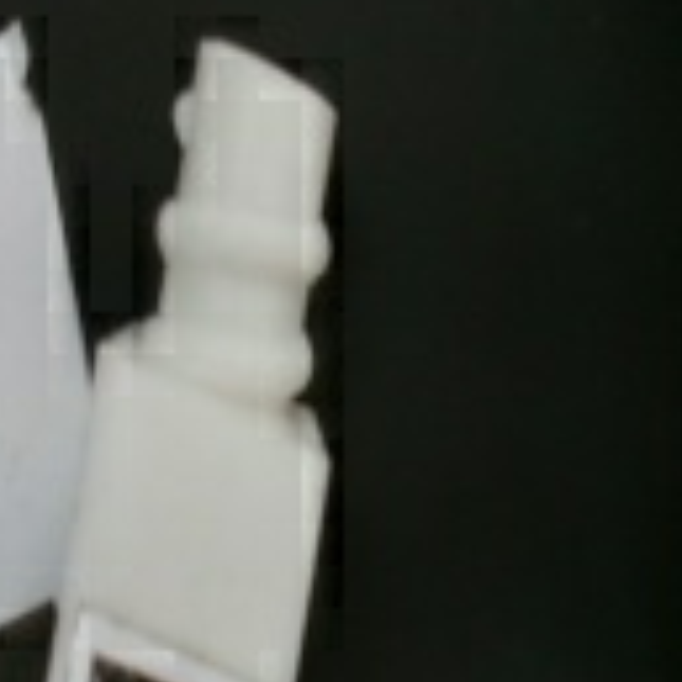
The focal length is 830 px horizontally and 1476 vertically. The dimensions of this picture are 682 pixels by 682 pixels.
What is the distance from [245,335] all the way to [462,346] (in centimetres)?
4.2

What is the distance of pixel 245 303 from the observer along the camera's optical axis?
0.370ft

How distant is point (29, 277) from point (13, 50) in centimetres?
2.0

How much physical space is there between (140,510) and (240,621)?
0.050 feet

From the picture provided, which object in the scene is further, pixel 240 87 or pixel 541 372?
pixel 541 372

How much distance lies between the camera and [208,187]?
0.372 ft

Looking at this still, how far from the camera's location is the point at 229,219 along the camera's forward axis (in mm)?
112

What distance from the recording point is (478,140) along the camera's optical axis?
137 mm

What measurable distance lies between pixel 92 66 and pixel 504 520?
0.08 m

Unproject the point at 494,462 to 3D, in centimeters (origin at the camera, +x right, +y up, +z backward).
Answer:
(2.5, -1.1, -13.9)

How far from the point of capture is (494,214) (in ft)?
0.45

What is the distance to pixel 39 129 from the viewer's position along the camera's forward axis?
0.13 m

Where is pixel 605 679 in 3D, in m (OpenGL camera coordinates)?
(0.044, -0.032, -0.142)

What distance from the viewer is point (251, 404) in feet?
0.36

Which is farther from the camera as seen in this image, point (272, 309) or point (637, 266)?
point (637, 266)

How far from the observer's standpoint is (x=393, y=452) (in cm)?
13.8

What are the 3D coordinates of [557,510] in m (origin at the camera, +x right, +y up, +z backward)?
(0.036, -0.016, -0.140)

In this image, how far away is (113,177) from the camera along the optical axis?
13.3 centimetres

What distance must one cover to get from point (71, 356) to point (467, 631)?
70 mm

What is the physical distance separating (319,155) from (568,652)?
0.07 m

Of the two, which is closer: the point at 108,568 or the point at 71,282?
the point at 108,568
